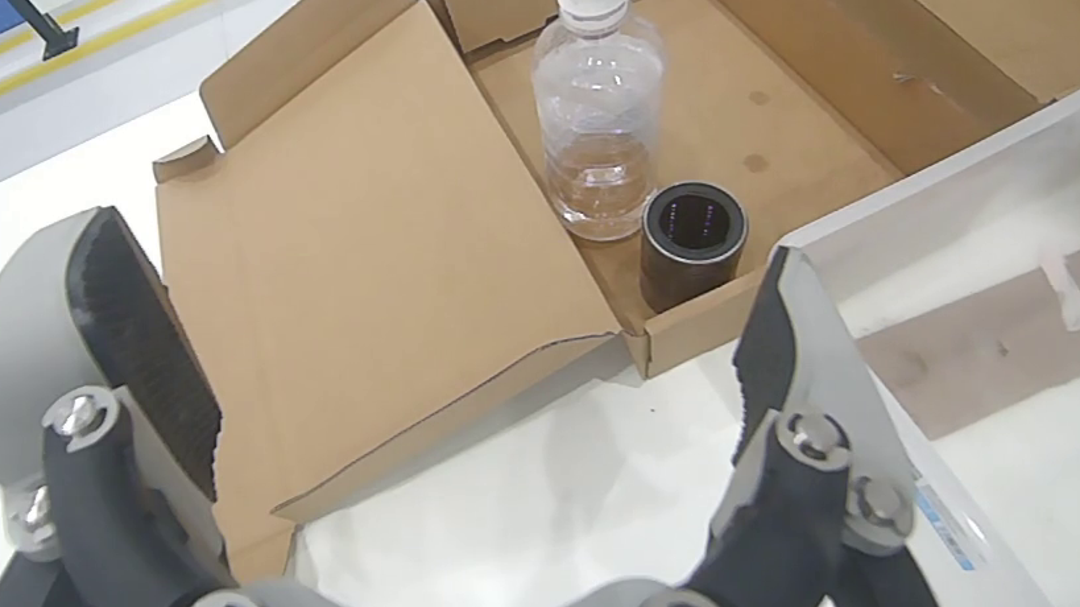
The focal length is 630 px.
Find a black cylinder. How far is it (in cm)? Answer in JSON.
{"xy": [691, 226], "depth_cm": 33.8}
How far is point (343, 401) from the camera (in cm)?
35.5
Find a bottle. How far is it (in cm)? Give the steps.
Pixel: (598, 75)
Opposite edges: (536, 90), (659, 99)
Size in pixels = sqrt((659 - 536)**2 + (99 - 90)**2) = 123 px
True size ~ 6.0 cm
Distance = focal length * true size / size in pixels = 630 * 6.0 / 123 = 30.7 cm
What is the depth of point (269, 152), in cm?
48.3
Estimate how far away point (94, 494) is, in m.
0.076
